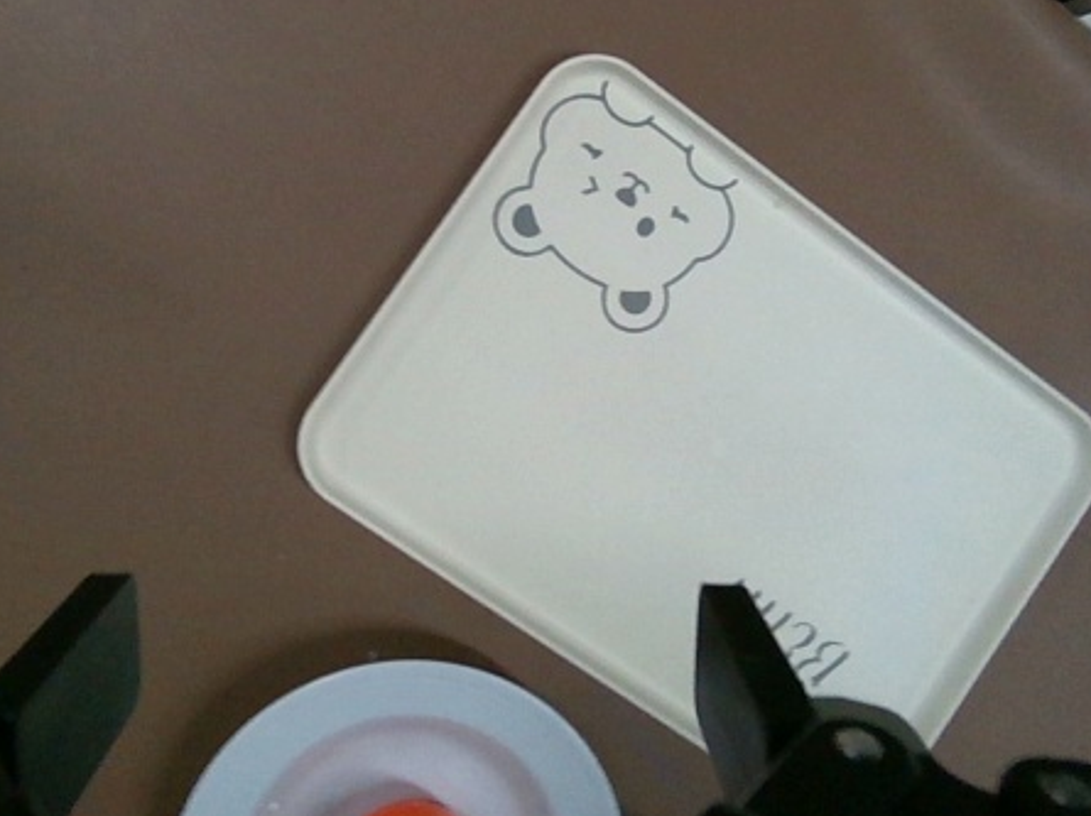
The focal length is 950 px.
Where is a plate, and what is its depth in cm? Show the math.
Pixel: (302, 782)
Edges: (216, 755), (594, 755)
Size in the image = 594 − 216 = 378 px
Actual size ≈ 18.3 cm
Depth = focal length × actual size / size in the image = 950 × 18.3 / 378 = 46.0 cm
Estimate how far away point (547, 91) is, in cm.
48.7
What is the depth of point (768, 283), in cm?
50.2
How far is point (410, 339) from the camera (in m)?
0.479
